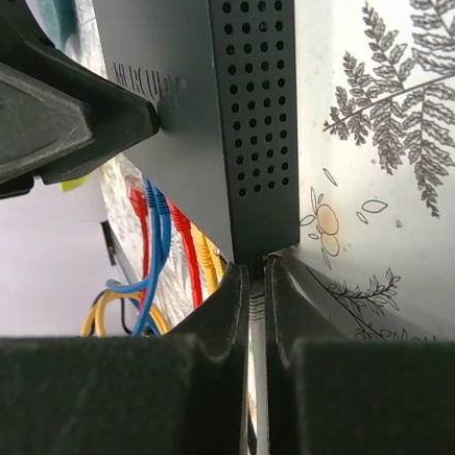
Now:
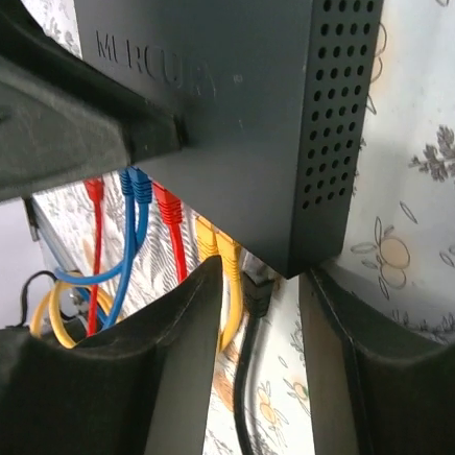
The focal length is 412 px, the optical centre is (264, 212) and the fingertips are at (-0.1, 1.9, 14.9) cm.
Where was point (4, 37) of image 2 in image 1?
[18, 53]
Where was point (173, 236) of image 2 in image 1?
[185, 241]
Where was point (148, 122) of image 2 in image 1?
[128, 110]
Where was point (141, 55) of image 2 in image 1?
[137, 77]
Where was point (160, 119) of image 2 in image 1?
[136, 106]
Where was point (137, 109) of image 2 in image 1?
[117, 98]
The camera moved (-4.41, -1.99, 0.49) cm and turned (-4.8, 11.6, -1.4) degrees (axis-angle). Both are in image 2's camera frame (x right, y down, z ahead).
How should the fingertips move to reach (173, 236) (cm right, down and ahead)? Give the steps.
Match in image 1: (185, 241)
Lens distortion: small
Without the rotation = (185, 241) rotated by (4.8, -11.6, 1.4) degrees = (94, 204)
Parallax in x = 94 - 173 = -79 px
Pixels from centre = 94 - 264 = -170 px
Depth = (focal length * move right - pixels from centre * move ahead) / parallax = (412 * (-4.41) - (-170) * 0.49) / (-79) = (-1816.92 - (-83.3)) / (-79) = -1733.62 / (-79) = 21.9 cm
Right of the camera = (x - centre x) * depth / focal length = (173 - 264) * 21.9 / 412 = -4.8 cm
Down from the camera = (y - centre y) * depth / focal length = (236 - 212) * 21.9 / 412 = 1.3 cm
From the fingertips = (right, down, depth) - fingertips = (-4.8, 1.3, 21.9) - (-0.1, 1.9, 14.9) = (-4.7, -0.6, 7.0) cm
Is that point where the fingertips would close? no
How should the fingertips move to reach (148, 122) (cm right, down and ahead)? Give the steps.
Match in image 1: (128, 110)
Lens distortion: small
Without the rotation = (128, 110) rotated by (4.8, -11.6, 1.4) degrees = (25, 56)
Parallax in x = 25 - 148 = -123 px
Pixels from centre = 25 - 264 = -239 px
Depth = (focal length * move right - pixels from centre * move ahead) / parallax = (412 * (-4.41) - (-239) * 0.49) / (-123) = (-1816.92 - (-117.11)) / (-123) = -1699.81 / (-123) = 13.8 cm
Right of the camera = (x - centre x) * depth / focal length = (148 - 264) * 13.8 / 412 = -3.9 cm
Down from the camera = (y - centre y) * depth / focal length = (122 - 212) * 13.8 / 412 = -3.0 cm
From the fingertips = (right, down, depth) - fingertips = (-3.9, -3.0, 13.8) - (-0.1, 1.9, 14.9) = (-3.8, -4.9, -1.1) cm
Is that point where the fingertips would close? no
